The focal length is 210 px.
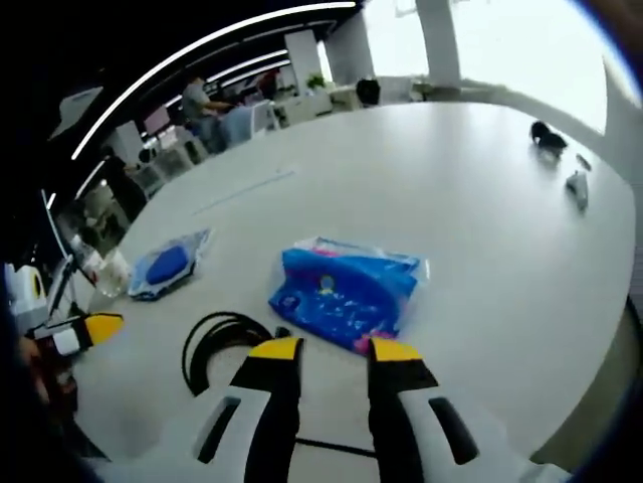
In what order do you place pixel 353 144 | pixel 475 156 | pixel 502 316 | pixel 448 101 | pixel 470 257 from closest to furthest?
pixel 502 316 < pixel 470 257 < pixel 475 156 < pixel 353 144 < pixel 448 101

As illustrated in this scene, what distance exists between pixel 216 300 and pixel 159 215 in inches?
21.20

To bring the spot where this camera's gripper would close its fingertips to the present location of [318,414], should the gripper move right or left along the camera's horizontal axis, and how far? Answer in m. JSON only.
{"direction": "left", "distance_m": 0.021}

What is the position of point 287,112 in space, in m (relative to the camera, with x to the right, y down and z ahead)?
(-0.614, -1.877, 2.542)

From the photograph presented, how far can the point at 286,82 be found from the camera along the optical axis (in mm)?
4255

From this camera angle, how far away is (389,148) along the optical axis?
44.7 cm

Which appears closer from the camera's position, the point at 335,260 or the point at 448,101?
the point at 335,260

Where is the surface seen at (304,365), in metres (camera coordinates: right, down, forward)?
(-0.023, 0.105, 0.164)

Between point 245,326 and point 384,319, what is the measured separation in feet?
0.444

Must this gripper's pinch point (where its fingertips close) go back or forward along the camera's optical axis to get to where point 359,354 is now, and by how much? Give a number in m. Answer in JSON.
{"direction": "forward", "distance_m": 0.034}

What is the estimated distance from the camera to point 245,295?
9.16 inches

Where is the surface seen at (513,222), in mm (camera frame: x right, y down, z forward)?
(258, -32, 217)

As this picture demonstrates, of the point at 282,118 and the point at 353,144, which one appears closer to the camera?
the point at 353,144

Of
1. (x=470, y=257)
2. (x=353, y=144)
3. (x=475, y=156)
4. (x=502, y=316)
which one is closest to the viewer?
(x=502, y=316)

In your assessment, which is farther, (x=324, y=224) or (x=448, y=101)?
(x=448, y=101)

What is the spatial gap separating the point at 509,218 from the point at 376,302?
0.238 metres

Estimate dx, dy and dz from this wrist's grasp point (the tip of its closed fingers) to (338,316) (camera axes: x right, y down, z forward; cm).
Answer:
(-0.5, 0.8, 5.4)

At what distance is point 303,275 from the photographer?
0.205m

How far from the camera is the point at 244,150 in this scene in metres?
0.744

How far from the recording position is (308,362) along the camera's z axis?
16.5 cm

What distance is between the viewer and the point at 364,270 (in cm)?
18.4

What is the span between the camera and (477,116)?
2.049 feet

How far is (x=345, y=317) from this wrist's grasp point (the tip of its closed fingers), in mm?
53

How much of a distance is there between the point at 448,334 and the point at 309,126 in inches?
33.41

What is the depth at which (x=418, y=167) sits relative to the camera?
0.359m

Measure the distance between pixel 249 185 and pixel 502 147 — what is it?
2.190 ft

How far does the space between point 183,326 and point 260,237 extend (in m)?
0.172
